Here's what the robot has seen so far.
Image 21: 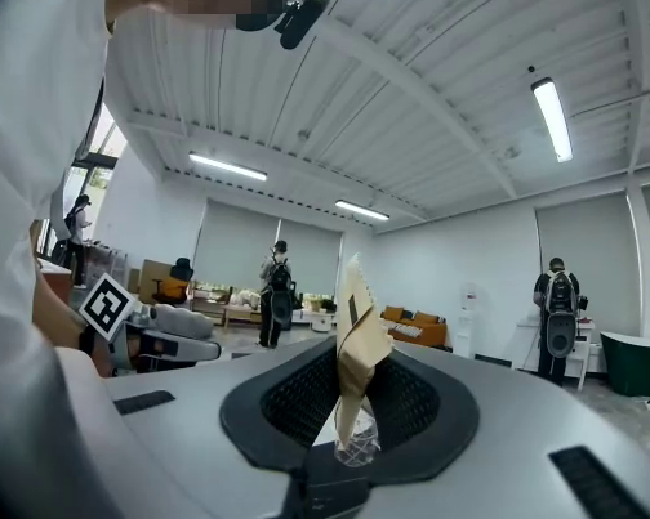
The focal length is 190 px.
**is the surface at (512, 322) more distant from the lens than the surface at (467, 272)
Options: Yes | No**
No

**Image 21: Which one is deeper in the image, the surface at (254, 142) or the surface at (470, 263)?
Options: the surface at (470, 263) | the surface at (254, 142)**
the surface at (470, 263)

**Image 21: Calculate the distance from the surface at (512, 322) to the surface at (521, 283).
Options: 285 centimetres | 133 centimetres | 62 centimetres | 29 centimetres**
62 centimetres

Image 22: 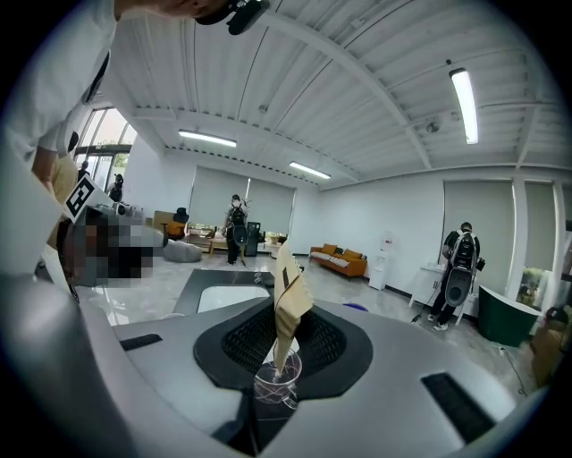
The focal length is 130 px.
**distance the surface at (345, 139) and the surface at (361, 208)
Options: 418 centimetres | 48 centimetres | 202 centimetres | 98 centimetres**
202 centimetres

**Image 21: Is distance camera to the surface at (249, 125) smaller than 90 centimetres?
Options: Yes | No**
No

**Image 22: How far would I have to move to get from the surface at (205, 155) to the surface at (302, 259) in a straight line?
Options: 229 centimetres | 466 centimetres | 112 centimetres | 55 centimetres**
466 centimetres

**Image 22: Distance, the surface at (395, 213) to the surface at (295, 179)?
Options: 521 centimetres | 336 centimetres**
336 centimetres

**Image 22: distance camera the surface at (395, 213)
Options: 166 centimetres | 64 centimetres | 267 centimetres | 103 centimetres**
267 centimetres

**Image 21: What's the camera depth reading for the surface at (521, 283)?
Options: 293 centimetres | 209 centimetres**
209 centimetres

